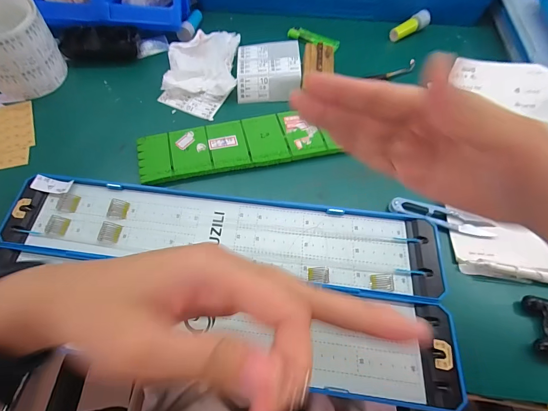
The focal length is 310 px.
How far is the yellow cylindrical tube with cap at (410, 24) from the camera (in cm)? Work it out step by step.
Endpoints: (389, 39), (430, 14)
Actual size ≈ 7.2 cm
Size in pixels = sqrt((430 - 389)^2 + (39 - 14)^2) = 48 px
Depth = focal length * actual size / size in pixels = 310 * 7.2 / 48 = 46.5 cm
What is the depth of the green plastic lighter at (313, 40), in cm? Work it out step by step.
Endpoints: (287, 31), (339, 45)
Actual size ≈ 8.1 cm
Size in pixels = sqrt((339 - 287)^2 + (45 - 31)^2) = 54 px
Depth = focal length * actual size / size in pixels = 310 * 8.1 / 54 = 46.5 cm
